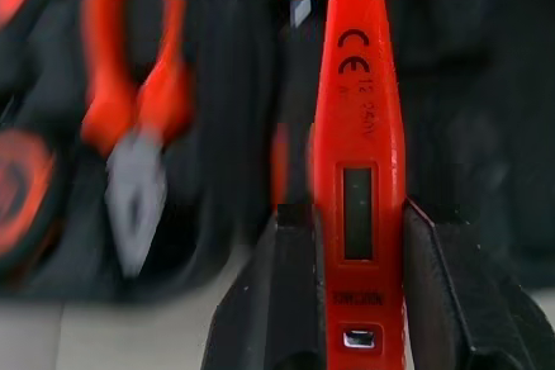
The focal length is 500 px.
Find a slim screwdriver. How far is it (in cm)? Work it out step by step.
Pixel: (355, 171)
Opposite edges: (312, 163), (403, 162)
Size in pixels = √((403 - 312)² + (163 - 162)²) = 91 px
Physical size ≈ 1.7 cm
Depth = focal length · physical size / size in pixels = 500 · 1.7 / 91 = 9.3 cm
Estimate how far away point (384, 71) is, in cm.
9.1
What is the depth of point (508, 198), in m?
0.155
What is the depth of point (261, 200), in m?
0.170
